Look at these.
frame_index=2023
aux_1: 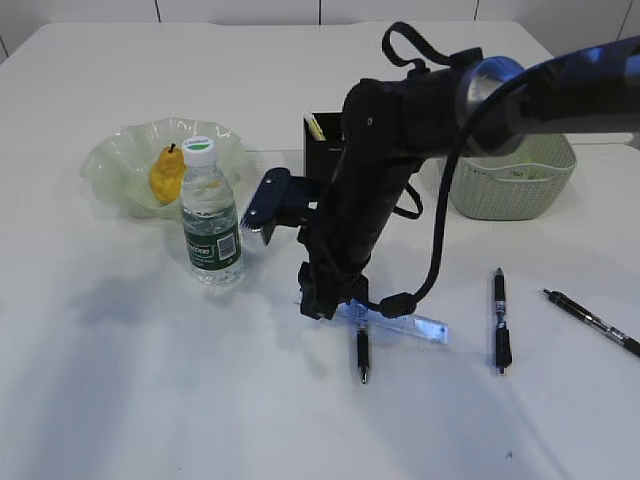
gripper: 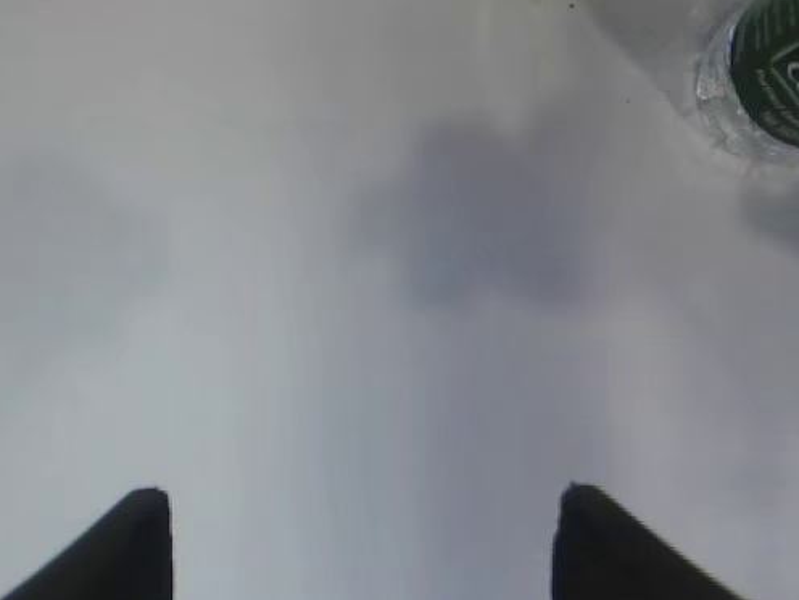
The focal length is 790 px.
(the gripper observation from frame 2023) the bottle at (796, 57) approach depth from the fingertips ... 0.154 m.
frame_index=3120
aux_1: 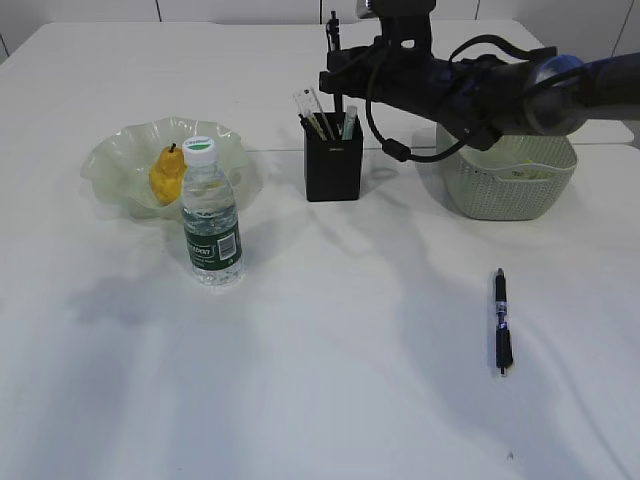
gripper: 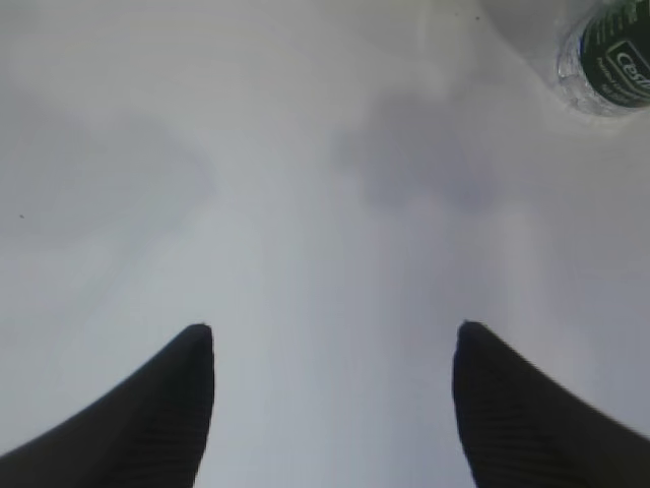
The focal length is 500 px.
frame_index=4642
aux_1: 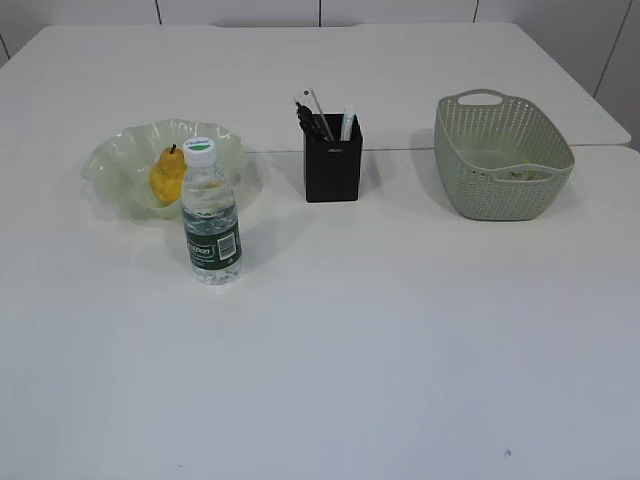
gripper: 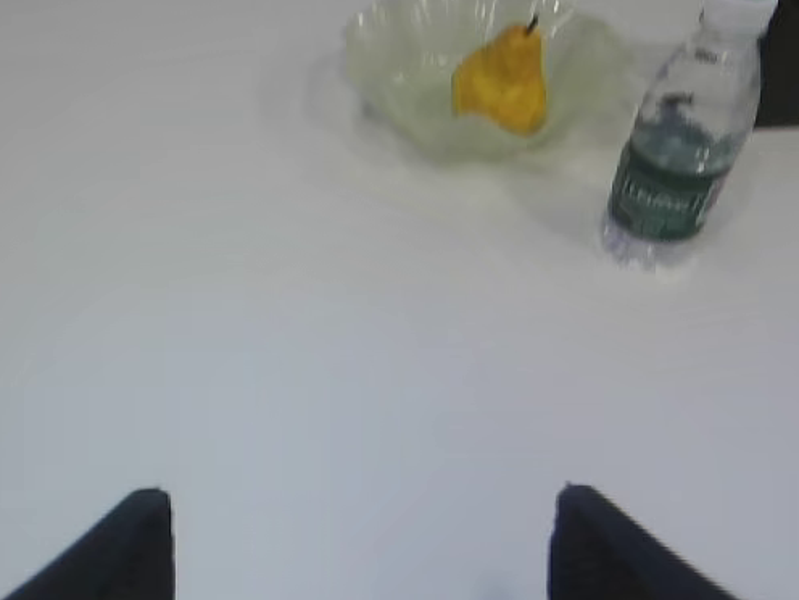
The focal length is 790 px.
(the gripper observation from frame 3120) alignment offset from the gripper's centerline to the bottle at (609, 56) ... 0.137 m right, 0.062 m up.
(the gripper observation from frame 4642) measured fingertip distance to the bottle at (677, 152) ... 0.389 m.
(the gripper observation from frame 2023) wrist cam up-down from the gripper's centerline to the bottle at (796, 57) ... 0.064 m up.
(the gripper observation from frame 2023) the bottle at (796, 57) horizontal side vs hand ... Right.
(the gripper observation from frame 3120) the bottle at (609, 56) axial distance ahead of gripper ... 0.162 m.
